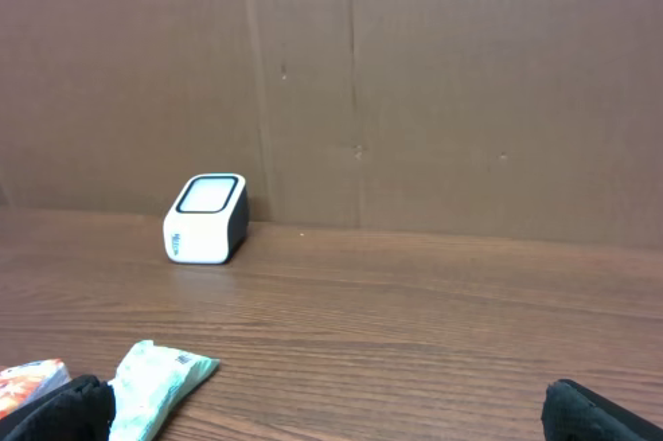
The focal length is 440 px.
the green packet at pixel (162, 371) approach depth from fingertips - 20 cm
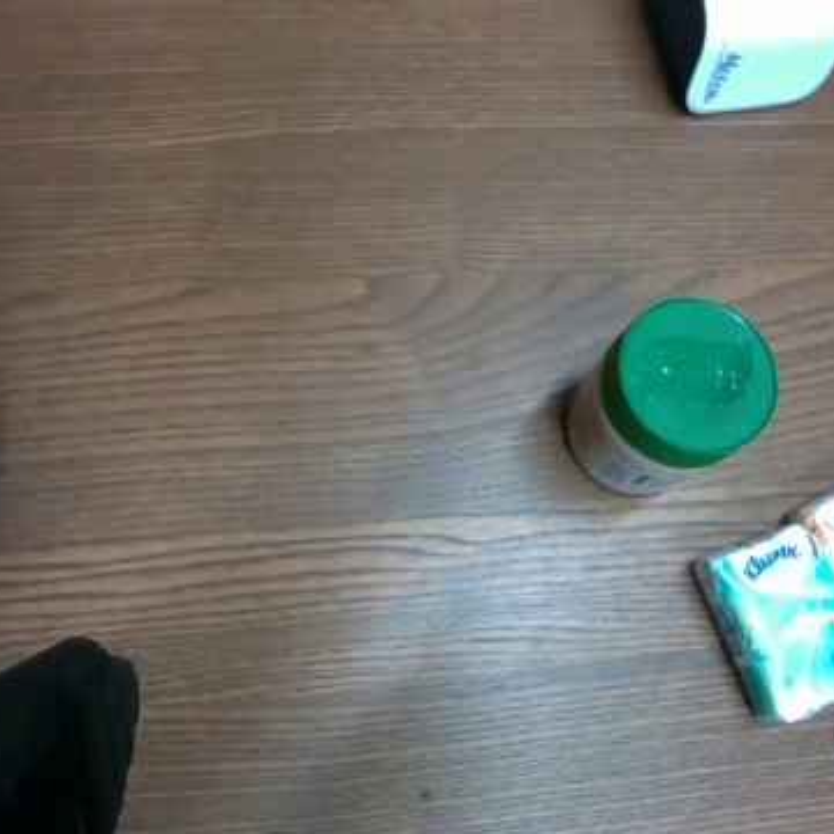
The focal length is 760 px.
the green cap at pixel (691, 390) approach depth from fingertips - 19 cm
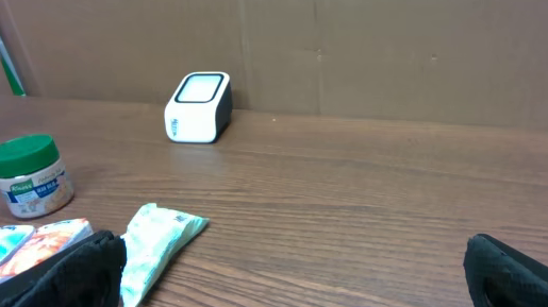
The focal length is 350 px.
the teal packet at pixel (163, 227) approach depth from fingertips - 20 cm
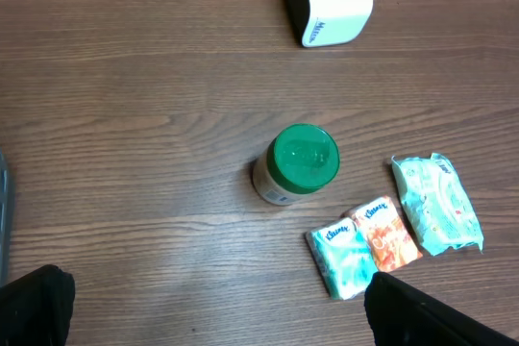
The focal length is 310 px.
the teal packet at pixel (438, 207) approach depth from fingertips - 23 cm
